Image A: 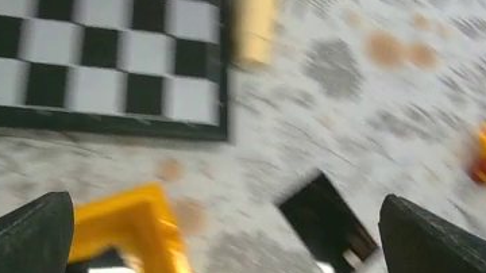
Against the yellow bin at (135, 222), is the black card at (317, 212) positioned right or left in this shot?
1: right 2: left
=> 1
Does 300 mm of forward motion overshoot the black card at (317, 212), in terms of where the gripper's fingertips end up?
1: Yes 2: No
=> 1
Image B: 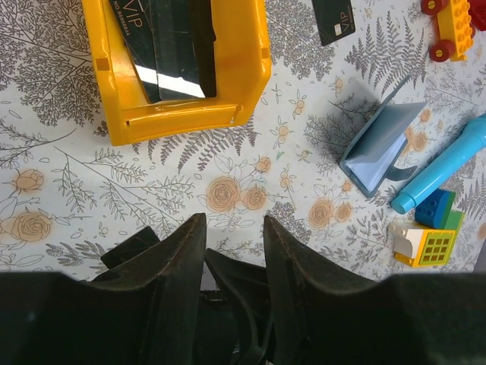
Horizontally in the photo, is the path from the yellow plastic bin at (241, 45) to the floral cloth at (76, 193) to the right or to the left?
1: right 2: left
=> 2
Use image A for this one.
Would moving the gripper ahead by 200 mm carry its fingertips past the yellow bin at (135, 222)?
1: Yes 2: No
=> 1
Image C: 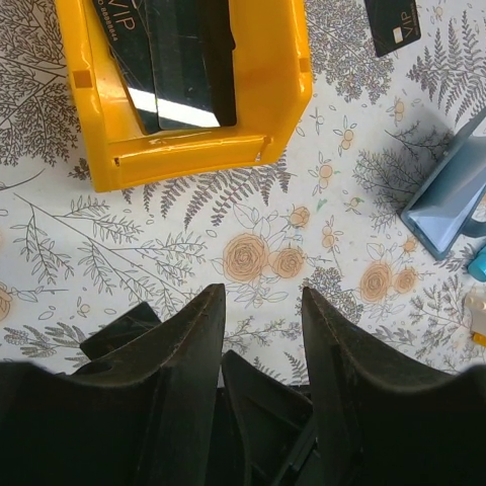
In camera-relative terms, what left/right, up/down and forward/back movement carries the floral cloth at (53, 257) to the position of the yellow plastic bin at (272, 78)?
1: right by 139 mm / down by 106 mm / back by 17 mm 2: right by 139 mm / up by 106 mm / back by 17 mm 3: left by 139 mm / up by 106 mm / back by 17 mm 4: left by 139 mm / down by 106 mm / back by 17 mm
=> 2
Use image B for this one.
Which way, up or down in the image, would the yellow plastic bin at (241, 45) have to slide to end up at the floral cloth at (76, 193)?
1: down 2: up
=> 1
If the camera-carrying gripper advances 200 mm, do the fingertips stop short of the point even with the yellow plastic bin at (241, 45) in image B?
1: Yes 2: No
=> 2
